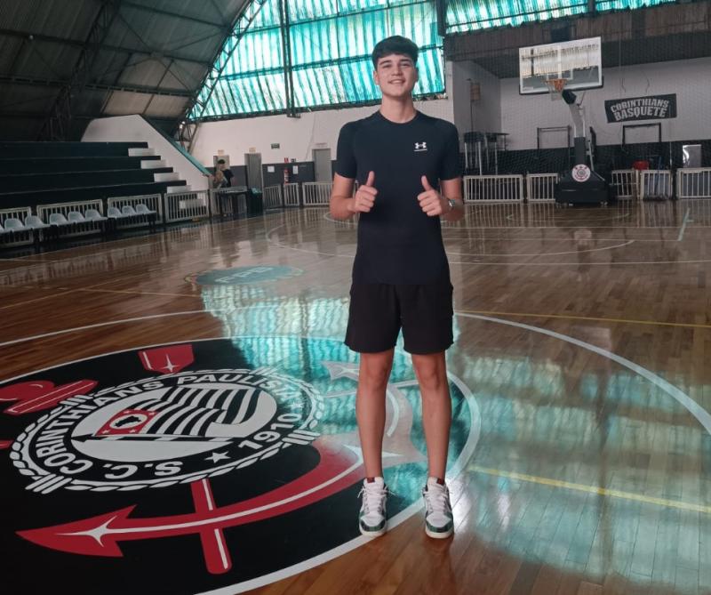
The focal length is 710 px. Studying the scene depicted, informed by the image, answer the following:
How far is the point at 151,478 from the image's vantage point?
3.46m

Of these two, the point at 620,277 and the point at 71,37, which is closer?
the point at 620,277

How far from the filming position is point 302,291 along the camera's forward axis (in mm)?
8461

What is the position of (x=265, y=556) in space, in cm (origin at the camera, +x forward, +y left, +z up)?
(271, 34, -98)

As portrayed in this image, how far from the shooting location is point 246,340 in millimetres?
6148

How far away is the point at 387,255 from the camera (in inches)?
106

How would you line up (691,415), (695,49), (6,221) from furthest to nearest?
(695,49) > (6,221) > (691,415)

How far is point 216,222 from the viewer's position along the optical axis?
19.4 meters

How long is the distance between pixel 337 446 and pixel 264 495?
0.62 meters

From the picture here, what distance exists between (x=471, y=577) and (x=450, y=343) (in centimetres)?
86

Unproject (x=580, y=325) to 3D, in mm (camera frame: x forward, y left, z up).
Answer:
(6180, -1952, -239)

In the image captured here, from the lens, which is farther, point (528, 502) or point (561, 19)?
point (561, 19)

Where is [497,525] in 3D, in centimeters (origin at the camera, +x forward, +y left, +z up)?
(287, -57, -91)

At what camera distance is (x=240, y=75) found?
1090 inches

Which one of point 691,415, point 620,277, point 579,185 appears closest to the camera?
point 691,415

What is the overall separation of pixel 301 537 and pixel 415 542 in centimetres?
45

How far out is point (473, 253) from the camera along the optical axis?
11.2 meters

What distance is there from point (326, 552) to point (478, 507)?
70 cm

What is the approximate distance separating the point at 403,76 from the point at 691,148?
80.9 ft

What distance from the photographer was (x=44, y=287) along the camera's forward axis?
9.79 metres

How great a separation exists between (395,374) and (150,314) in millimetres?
3623

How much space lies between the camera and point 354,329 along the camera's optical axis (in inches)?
110

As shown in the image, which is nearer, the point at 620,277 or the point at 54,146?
the point at 620,277
